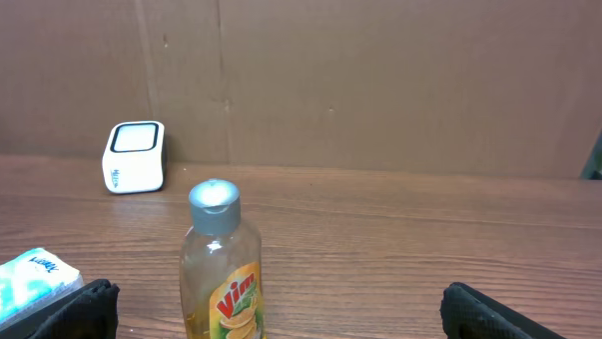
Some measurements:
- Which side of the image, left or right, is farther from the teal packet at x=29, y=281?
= right
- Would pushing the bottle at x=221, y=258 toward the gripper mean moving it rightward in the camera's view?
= yes
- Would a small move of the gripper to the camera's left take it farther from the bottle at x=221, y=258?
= no
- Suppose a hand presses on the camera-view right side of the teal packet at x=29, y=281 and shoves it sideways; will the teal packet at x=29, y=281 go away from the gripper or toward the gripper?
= away from the gripper
